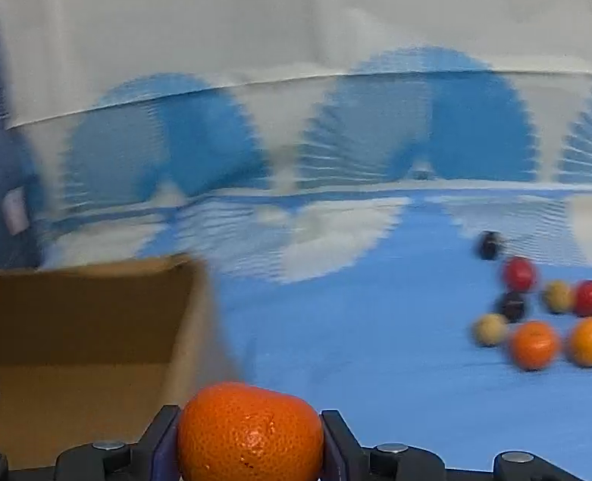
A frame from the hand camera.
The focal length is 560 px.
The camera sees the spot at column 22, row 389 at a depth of 444 millimetres.
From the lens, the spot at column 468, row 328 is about 463 millimetres away.
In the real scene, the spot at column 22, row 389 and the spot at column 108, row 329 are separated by 105 millimetres, point to point.
